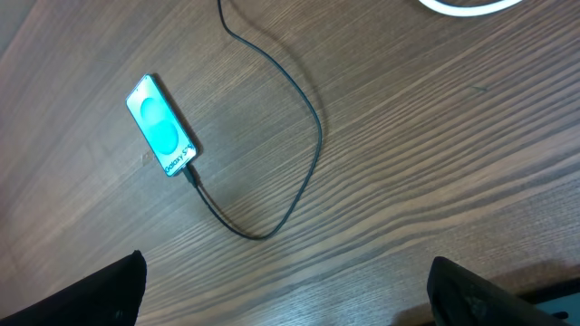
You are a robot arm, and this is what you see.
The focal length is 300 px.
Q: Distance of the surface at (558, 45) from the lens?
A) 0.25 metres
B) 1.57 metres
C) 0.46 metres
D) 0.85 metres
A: A) 0.25 metres
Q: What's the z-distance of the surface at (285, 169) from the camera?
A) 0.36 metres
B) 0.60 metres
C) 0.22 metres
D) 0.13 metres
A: A) 0.36 metres
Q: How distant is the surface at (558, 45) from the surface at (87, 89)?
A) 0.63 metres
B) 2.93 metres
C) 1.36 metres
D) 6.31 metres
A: A) 0.63 metres
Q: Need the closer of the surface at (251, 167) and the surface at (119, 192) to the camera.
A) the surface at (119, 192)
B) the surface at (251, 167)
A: B) the surface at (251, 167)
